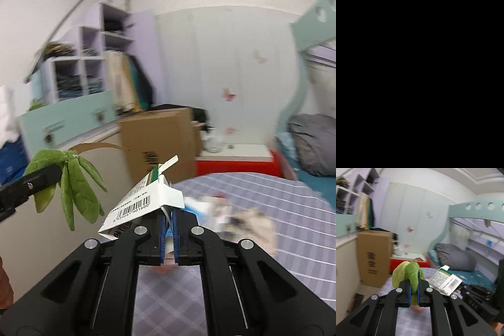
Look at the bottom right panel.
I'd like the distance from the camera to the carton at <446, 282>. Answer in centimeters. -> 16.1 centimeters.
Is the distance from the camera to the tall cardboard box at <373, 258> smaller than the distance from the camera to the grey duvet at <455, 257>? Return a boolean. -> True
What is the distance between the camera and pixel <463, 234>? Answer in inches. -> 72.9 inches.
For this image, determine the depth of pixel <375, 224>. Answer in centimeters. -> 128.4 centimeters.
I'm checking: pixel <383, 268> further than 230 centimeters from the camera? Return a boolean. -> False
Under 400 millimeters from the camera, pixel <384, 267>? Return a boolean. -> False
